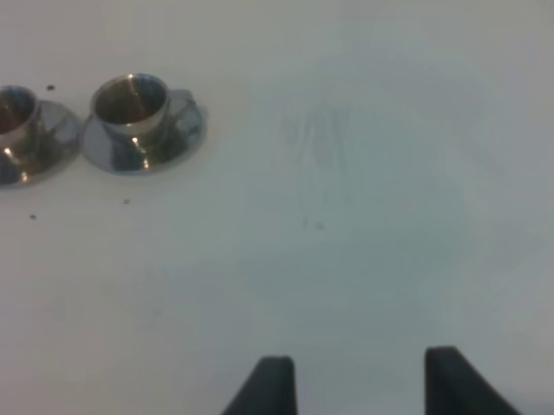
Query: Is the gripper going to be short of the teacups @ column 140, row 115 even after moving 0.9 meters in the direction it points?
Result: Nope.
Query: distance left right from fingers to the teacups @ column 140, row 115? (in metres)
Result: Left by 0.15 meters.
